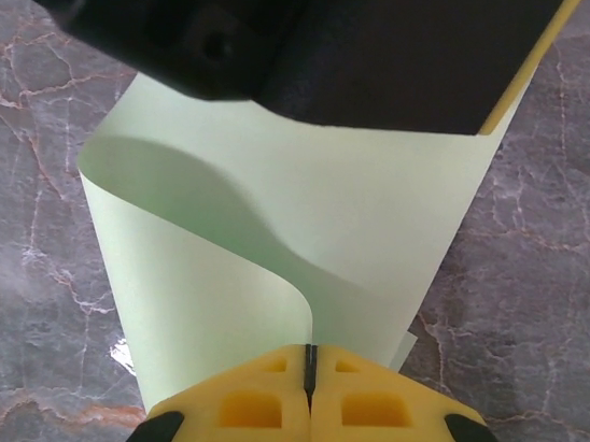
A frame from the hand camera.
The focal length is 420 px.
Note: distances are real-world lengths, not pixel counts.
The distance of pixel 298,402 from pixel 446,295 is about 5 centimetres.
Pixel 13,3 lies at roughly 14 centimetres from the camera.
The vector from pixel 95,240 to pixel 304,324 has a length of 7 centimetres.
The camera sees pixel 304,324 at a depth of 10 centimetres.
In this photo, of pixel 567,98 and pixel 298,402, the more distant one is pixel 567,98.
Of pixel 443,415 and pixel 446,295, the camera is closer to pixel 443,415.
